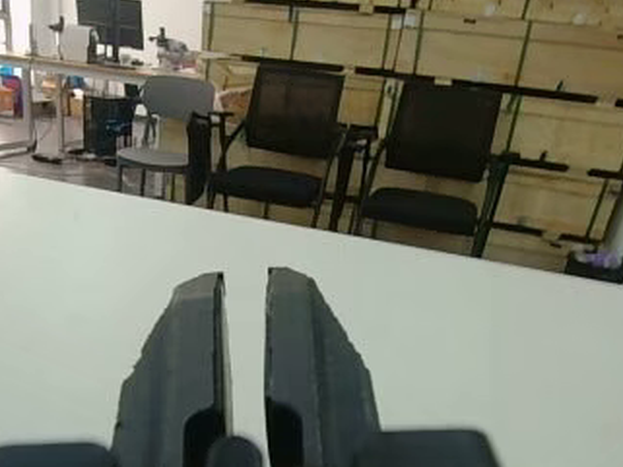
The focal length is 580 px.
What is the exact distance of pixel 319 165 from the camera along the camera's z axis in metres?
2.910

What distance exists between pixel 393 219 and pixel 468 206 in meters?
0.356

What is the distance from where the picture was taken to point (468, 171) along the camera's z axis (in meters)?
2.737

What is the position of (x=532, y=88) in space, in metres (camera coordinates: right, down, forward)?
(1.005, -0.655, 2.884)

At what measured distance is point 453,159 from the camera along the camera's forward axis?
2.759 m

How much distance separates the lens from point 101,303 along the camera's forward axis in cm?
41.3

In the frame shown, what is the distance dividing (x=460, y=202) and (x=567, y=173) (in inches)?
21.83

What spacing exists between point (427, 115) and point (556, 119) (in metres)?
0.579

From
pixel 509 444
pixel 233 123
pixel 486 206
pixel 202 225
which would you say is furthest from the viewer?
pixel 233 123

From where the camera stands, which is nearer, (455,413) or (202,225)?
(455,413)

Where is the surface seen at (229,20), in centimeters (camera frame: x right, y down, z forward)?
(-47.5, -121.1, 345.1)

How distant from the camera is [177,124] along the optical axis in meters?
2.924

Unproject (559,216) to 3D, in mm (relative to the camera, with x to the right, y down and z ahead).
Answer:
(1167, -71, 2904)

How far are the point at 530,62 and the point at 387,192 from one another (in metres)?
0.875

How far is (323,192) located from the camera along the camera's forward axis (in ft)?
9.067

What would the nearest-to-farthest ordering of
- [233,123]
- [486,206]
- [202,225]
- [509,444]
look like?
[509,444]
[202,225]
[486,206]
[233,123]

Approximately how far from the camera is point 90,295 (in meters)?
0.422

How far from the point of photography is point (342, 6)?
3276mm

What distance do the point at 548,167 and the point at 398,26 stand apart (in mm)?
992

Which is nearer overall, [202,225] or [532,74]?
[202,225]

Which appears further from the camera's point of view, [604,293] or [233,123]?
[233,123]

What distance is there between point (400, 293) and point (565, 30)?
2.709 meters

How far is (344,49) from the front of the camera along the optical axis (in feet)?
10.629
